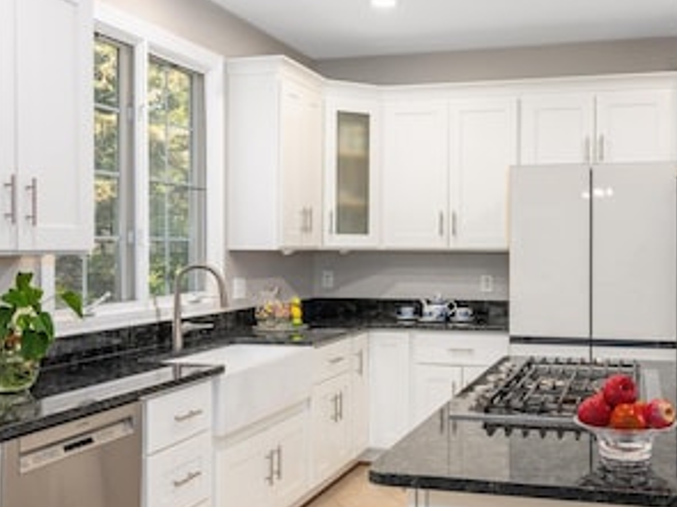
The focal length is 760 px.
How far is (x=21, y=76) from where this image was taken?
102 inches

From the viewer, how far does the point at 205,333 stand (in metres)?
4.01

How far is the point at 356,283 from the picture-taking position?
5.29 metres

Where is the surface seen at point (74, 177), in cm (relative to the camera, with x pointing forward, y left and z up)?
(280, 91, 27)

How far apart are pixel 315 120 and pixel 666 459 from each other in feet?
11.3

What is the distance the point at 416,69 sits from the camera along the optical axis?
16.9 feet

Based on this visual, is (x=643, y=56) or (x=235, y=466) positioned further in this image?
(x=643, y=56)

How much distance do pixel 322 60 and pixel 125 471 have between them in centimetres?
357

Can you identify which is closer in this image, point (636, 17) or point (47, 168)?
point (47, 168)

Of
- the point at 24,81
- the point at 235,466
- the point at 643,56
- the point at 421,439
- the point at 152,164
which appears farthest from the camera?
the point at 643,56

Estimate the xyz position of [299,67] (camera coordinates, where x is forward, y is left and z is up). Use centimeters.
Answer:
(446, 21, 108)

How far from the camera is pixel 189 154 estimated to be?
4211 mm

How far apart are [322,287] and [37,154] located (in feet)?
9.50

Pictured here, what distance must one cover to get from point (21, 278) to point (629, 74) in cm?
351

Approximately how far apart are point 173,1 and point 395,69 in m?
1.83

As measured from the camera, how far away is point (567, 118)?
4.45 m

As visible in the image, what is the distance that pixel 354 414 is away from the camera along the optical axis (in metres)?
4.50

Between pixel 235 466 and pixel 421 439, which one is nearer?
pixel 421 439

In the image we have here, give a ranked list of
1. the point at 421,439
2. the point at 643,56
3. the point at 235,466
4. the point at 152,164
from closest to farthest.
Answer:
1. the point at 421,439
2. the point at 235,466
3. the point at 152,164
4. the point at 643,56

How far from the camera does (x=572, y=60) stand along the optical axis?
4.76 m

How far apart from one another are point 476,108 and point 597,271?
1344 mm

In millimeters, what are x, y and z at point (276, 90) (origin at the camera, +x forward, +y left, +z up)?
(4258, 323, 900)

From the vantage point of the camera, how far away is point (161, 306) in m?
3.80
